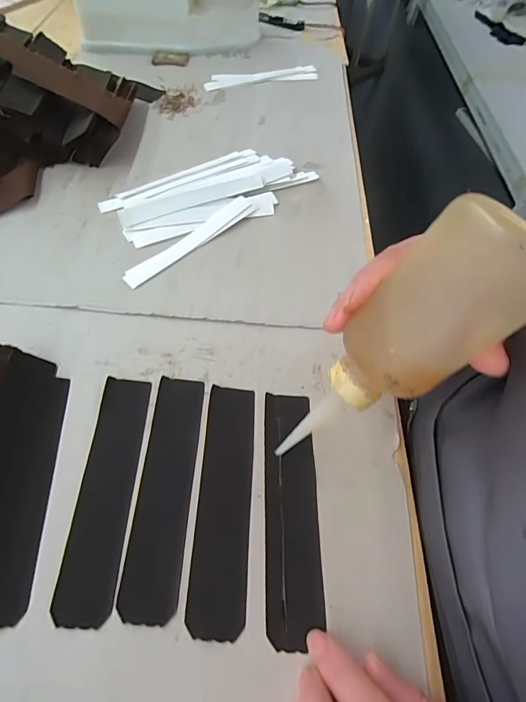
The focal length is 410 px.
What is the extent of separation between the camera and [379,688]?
0.196 m

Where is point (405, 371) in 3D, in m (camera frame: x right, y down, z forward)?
(0.068, 0.009, 0.201)

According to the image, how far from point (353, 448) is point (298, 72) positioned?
0.501 meters

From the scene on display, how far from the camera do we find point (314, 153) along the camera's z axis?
431 millimetres

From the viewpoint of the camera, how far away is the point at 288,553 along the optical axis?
244 millimetres

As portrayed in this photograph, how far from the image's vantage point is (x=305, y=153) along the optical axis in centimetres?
42.9

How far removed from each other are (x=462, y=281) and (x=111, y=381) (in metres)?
0.224

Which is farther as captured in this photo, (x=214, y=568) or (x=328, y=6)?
(x=328, y=6)

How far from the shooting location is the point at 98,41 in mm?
516

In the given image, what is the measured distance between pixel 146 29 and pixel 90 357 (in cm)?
47.8

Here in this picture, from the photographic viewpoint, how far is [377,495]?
267 millimetres

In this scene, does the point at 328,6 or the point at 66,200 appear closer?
the point at 66,200

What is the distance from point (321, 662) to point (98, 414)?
18.6 centimetres

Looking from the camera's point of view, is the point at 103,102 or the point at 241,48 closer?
the point at 103,102

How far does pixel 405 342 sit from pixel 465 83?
7.156 feet

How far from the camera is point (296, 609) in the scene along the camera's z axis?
0.747 feet

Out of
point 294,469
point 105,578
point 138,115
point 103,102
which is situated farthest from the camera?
point 138,115

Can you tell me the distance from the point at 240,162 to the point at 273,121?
0.331ft

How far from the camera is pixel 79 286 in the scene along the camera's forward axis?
321 mm

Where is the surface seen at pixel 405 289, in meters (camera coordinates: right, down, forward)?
(0.069, -0.030, 0.200)

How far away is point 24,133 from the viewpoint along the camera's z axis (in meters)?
0.370

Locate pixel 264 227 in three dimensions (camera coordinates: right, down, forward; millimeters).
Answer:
(1, -117, 374)

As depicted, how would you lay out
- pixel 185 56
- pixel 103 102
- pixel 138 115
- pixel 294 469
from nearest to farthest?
pixel 294 469, pixel 103 102, pixel 138 115, pixel 185 56
